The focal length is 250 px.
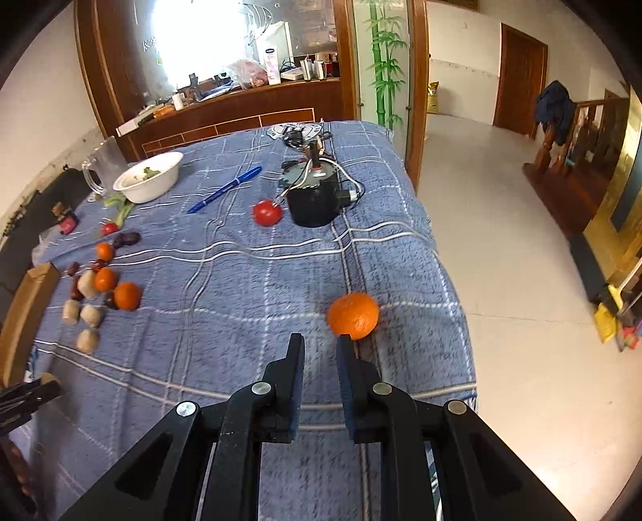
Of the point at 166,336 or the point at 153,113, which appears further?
the point at 153,113

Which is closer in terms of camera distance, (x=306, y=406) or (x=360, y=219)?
(x=306, y=406)

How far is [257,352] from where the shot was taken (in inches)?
7.02

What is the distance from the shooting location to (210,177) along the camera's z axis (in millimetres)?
383

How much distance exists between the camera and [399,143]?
3.015 feet

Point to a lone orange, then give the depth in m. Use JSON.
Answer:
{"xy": [353, 315], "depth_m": 0.162}

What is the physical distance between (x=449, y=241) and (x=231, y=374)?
4.593 feet

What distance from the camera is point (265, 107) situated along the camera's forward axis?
0.74 m

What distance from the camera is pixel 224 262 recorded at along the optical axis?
0.792ft

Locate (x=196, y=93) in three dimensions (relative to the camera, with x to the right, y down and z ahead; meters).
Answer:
(-0.560, -0.845, 0.803)

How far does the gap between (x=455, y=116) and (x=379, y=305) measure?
14.369 feet

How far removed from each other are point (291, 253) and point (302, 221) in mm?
42

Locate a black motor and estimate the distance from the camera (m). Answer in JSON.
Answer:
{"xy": [313, 197], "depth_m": 0.234}

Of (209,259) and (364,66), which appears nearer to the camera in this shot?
(209,259)

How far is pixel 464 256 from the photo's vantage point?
1.19m

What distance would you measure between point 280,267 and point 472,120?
4.52 metres

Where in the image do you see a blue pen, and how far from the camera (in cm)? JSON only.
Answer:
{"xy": [225, 189], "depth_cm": 34.1}

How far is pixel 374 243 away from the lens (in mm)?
225

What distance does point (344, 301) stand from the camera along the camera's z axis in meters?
0.17

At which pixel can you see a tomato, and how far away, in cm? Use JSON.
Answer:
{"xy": [267, 212], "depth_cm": 26.0}

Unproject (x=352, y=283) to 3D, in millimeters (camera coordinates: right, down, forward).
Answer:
(30, 6, 207)
